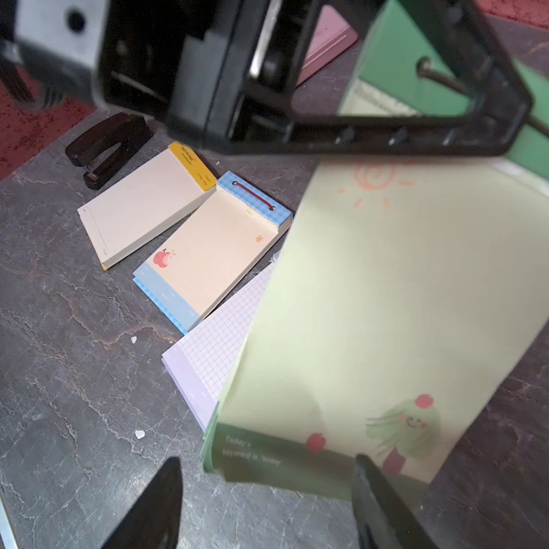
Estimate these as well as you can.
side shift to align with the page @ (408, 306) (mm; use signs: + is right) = +48
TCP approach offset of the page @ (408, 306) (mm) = 33
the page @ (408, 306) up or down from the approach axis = up
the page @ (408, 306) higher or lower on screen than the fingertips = higher
